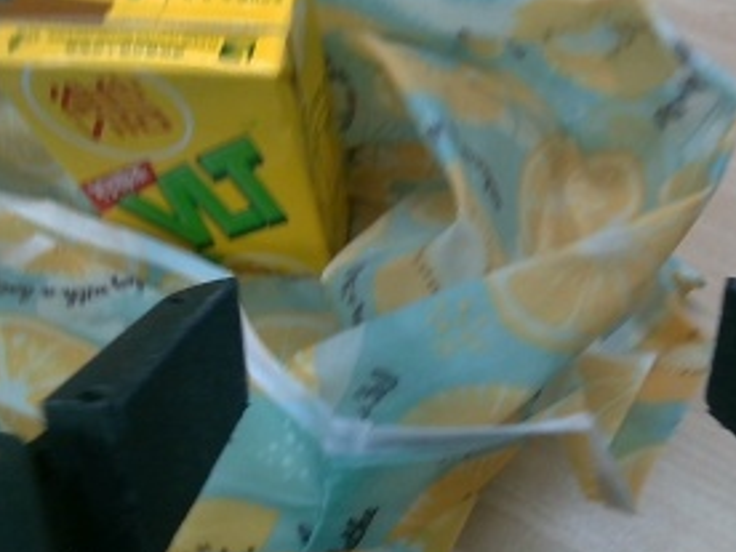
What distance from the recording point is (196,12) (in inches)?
5.03

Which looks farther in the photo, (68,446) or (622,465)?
(622,465)

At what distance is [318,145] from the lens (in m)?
0.157

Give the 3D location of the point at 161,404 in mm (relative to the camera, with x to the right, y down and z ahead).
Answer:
(-24, 15, 72)

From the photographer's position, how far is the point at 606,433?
174mm

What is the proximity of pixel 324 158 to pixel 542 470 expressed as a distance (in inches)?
4.56

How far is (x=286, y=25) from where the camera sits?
0.125 metres

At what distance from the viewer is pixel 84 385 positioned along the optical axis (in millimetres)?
67

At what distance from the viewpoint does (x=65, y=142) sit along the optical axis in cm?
14.5

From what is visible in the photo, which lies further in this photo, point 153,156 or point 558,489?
point 558,489

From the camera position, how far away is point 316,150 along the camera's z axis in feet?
0.508

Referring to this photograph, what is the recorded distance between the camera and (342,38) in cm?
16.5

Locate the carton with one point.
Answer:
(185,137)

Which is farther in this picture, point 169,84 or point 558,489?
point 558,489

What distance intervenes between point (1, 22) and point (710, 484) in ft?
0.730

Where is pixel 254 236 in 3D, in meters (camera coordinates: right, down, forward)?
(-0.032, -0.012, 0.174)

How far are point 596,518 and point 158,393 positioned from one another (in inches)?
5.80

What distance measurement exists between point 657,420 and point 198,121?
0.159m
